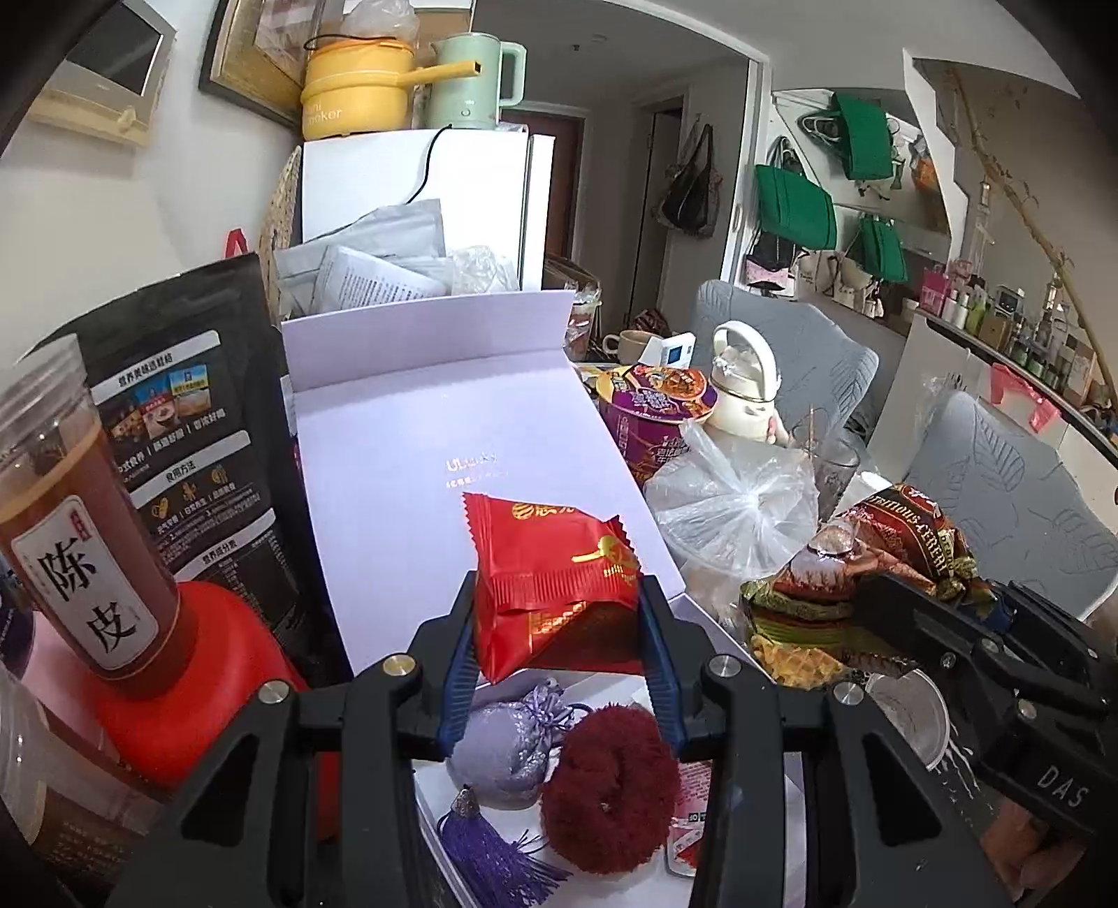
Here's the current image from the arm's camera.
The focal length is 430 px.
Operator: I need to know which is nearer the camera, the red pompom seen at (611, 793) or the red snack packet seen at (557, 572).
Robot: Looks like the red snack packet.
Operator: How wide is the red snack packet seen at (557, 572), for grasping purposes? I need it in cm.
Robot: The red snack packet seen at (557, 572): about 3.9 centimetres.
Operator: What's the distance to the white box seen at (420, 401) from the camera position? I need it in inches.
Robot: The depth is 11.4 inches.
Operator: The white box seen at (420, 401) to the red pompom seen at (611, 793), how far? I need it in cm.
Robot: That's roughly 27.5 centimetres.
